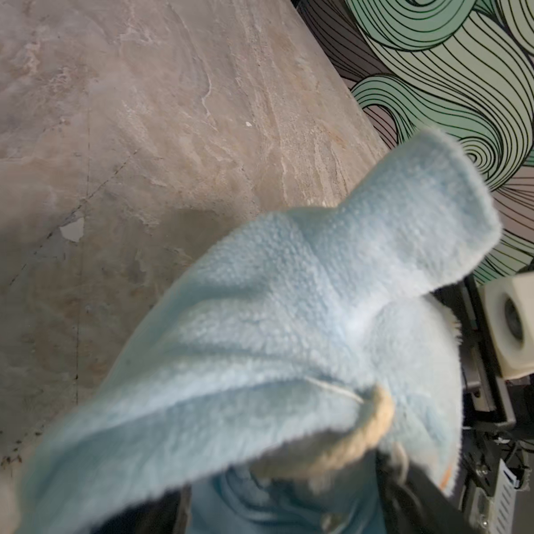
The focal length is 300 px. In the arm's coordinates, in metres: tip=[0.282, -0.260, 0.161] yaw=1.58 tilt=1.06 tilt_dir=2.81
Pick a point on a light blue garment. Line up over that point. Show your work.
Light blue garment: at (299, 308)
Spot straight below the gripper: (282, 448)
Gap right in the picture ≈ -0.013 m, ignoring height (the point only appears right of the landing spot because of the viewpoint)
Gap up in the picture ≈ 0.030 m
Picture right, in the arm's axes = (cos(yaw), sin(yaw)) = (cos(1.58), sin(1.58)) = (-0.009, 1.000)
Picture up, in the arm's axes = (-sin(yaw), cos(yaw)) = (-1.000, -0.009)
Move = gap right × picture right + gap up × picture up = -0.013 × (-0.009, 1.000) + 0.030 × (-1.000, -0.009) = (-0.030, -0.013) m
Goal = tip + move = (0.282, -0.260) + (-0.030, -0.013) = (0.252, -0.273) m
Length of the move = √((-0.030)² + (-0.013)²) = 0.033 m
Lined up before moving (within 0.02 m)? 0.033 ≥ 0.02, so no
